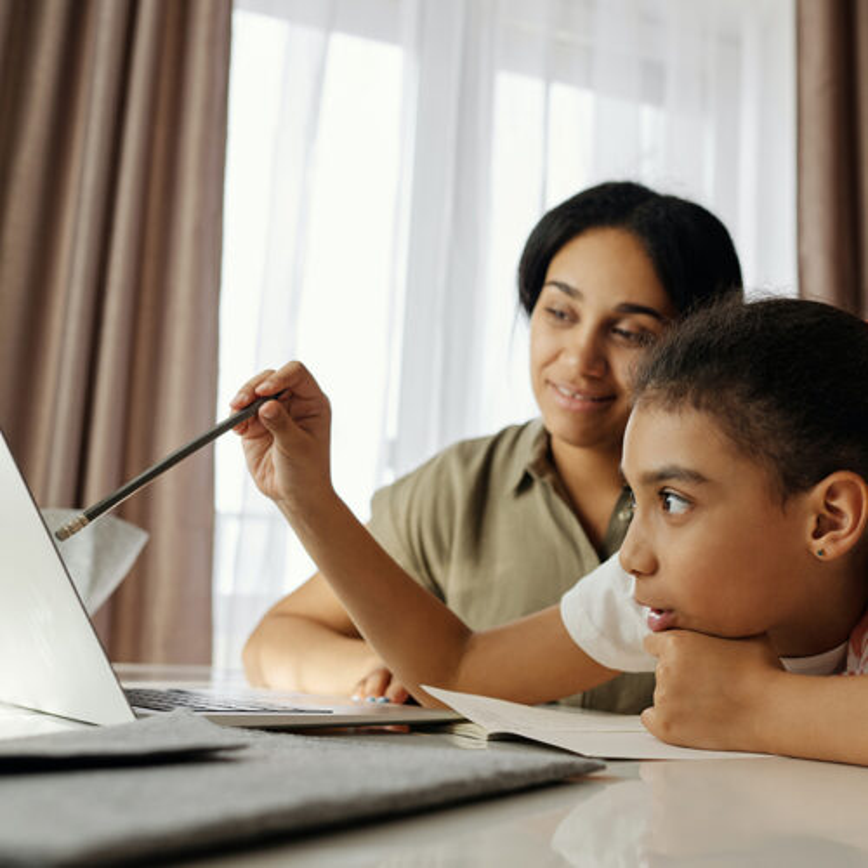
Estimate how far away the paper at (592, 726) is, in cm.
62.8
